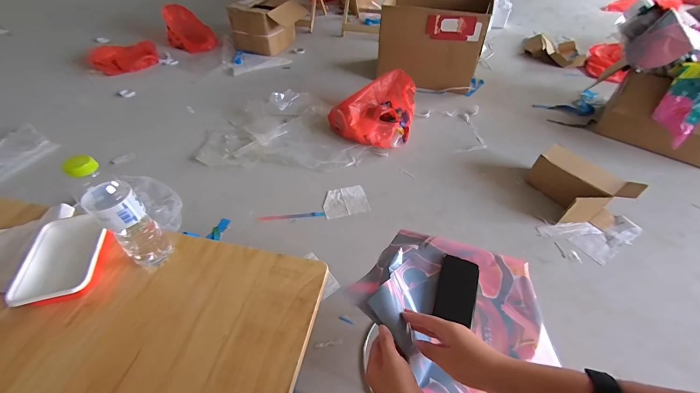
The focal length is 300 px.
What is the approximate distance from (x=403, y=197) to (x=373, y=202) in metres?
0.134

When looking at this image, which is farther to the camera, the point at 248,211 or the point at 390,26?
the point at 390,26

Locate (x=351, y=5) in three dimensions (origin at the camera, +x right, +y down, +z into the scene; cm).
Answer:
(1.4, -161.5, 249.3)

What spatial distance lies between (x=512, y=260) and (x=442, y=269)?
165 mm

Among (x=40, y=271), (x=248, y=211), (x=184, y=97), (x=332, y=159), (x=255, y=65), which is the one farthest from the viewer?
(x=255, y=65)

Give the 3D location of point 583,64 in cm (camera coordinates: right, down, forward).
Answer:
(147.0, -83.4, 186.1)

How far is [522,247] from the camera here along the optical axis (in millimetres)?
1152

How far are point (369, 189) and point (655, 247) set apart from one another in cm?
114.1

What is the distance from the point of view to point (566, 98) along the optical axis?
5.707ft

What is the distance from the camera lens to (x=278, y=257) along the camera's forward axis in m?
0.547

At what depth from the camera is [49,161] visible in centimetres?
145.9

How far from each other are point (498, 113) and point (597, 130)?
50.9 centimetres

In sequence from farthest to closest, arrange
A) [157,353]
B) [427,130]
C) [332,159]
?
[427,130] → [332,159] → [157,353]

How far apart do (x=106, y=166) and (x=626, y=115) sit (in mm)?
2512

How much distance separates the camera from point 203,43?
2184 mm

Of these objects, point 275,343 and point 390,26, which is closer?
point 275,343

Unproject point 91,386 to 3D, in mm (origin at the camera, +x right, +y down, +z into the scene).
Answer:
(-355, 262, 406)

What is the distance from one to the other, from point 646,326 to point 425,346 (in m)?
1.028

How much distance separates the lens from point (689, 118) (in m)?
1.208

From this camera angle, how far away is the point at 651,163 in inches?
56.83

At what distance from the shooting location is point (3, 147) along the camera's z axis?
138.9 centimetres

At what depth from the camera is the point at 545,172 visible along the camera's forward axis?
4.189 feet

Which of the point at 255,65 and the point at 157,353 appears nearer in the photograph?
the point at 157,353
